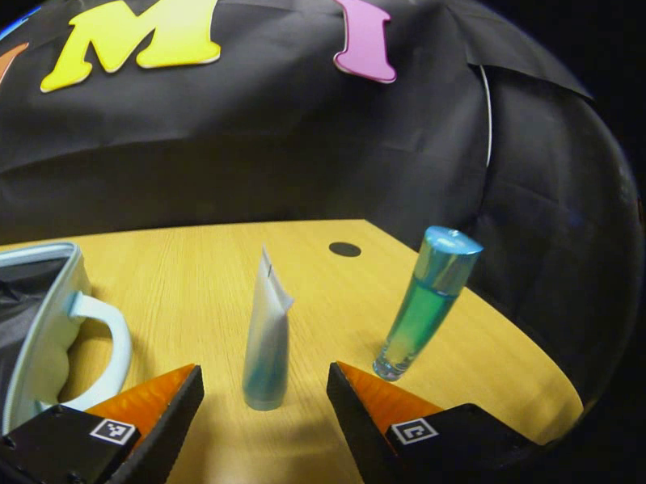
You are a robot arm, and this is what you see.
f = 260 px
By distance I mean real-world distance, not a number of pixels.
Say how far the spot at 370,258 is from the spot at 308,281. No need to be exact. Reply in plain English.
They're about 132 mm apart.
Depth to the spot at 308,281, please. No need to be exact. Reply in plain English.
I'd say 310 mm.
From the camera, how far is the spot at 275,268? No need to be exact. Reply in plain English.
It's roughly 329 mm from the lens.
From the camera's viewpoint, is the spot at 376,307 closer in than the spot at 232,405? (Y/N)
N
How much is the distance from the spot at 313,192 to the spot at 376,307? No need to be exact. Reply in plain English.
Straight line: 311 mm.
Let me know the depth of the spot at 345,94. No need to be exact. Reply in plain English.
Estimated at 428 mm.
